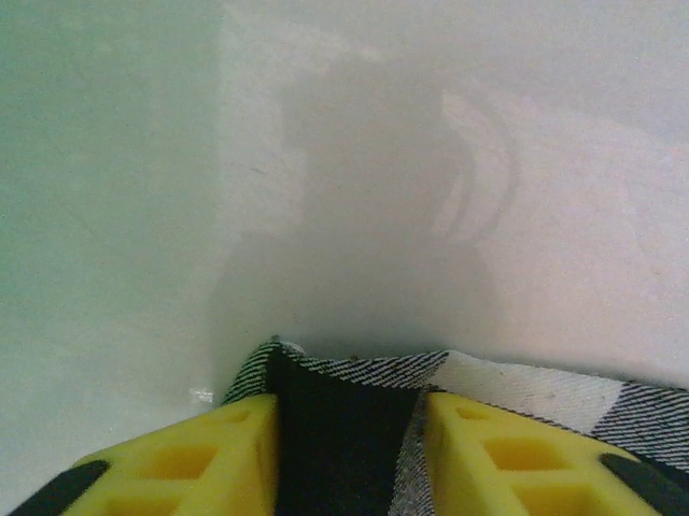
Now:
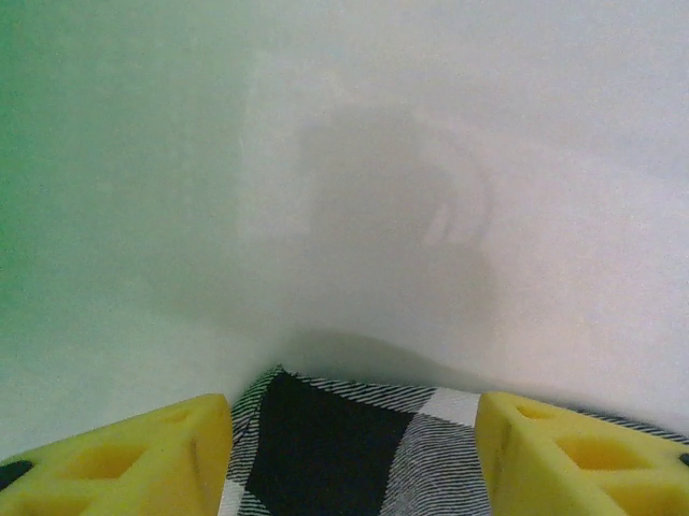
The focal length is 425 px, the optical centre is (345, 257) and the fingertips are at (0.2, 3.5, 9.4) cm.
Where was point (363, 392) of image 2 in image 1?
[369, 371]
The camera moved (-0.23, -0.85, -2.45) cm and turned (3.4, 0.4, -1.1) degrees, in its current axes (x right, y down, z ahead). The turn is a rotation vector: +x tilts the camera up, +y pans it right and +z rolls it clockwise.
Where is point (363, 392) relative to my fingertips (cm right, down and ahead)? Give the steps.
Same point in image 1: (369, 371)
Lens distortion: small
With the camera's turn undone = (369, 371) rotated by (-3.4, -0.4, 1.1) degrees = (364, 399)
Parallax in y = 399 - 392 = 7 px, too small to triangulate
Depth by eye ≈ 11.5 cm
Right of the camera = (x - centre x) · depth / focal length = (363 - 345) · 11.5 / 425 = 0.5 cm
Down from the camera = (y - centre y) · depth / focal length = (392 - 257) · 11.5 / 425 = 3.7 cm
Offset = (right, down, depth) - fingertips = (0.5, 3.7, 11.5) - (0.2, 3.5, 9.4) = (0.3, 0.2, 2.1) cm
Is that point where the fingertips would close? no
